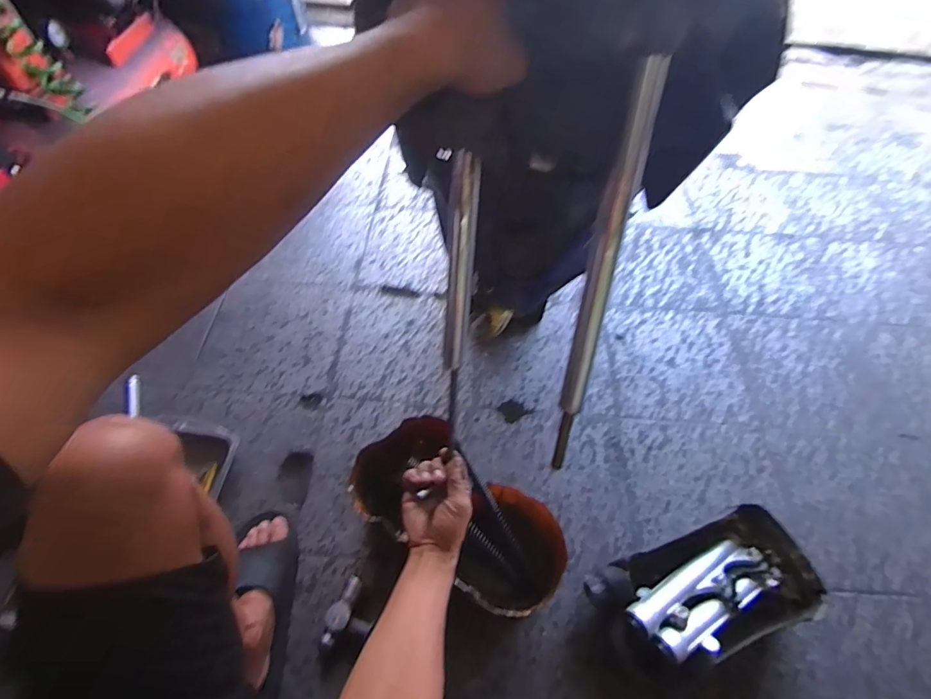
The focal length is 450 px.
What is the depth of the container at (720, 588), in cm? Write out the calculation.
Edge pixels: (619, 640), (803, 551)
True span ≈ 32.1 cm
Span in the image = √((803 − 619)² + (640 − 551)²) = 204 px
Distance = focal length × true span ÷ span in the image = 450 × 32.1 ÷ 204 = 70.8 cm
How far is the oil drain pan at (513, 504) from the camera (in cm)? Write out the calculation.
Edge pixels: (370, 443), (552, 596)
True span ≈ 40.5 cm
Span in the image = √((552 − 370)² + (596 − 443)²) = 238 px
Distance = focal length × true span ÷ span in the image = 450 × 40.5 ÷ 238 = 76.6 cm
